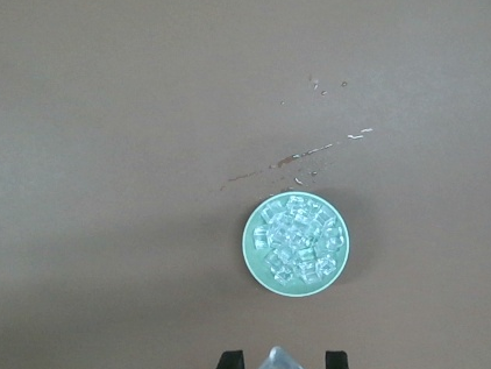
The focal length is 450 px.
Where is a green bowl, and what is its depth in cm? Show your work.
Position in the image: (255, 256)
Opposite edges: (242, 243), (349, 243)
Span in the image = 349 − 242 = 107 px
Real span ≈ 13.5 cm
Depth = focal length × real span / span in the image = 450 × 13.5 / 107 = 56.8 cm
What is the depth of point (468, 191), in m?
0.60
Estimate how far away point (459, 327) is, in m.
0.63
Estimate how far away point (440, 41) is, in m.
0.58
